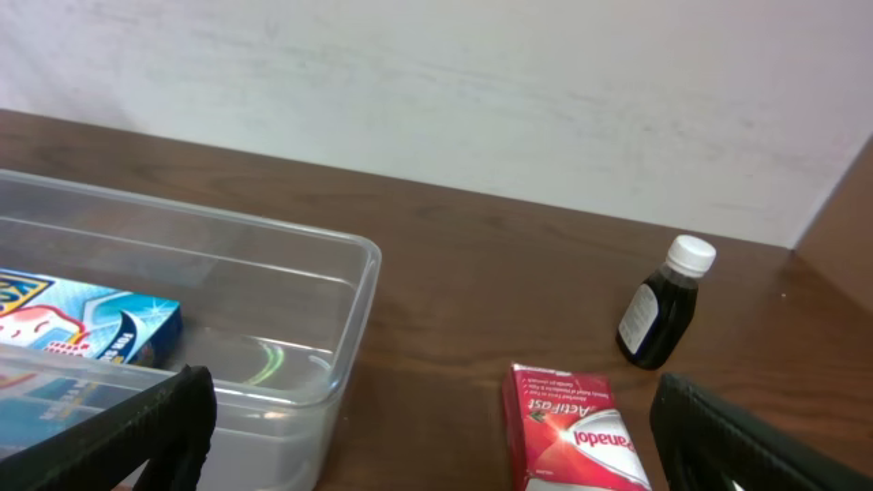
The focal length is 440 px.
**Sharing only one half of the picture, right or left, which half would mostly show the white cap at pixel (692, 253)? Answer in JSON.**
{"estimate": "right"}

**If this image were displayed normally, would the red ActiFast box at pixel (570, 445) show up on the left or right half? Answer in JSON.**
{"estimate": "right"}

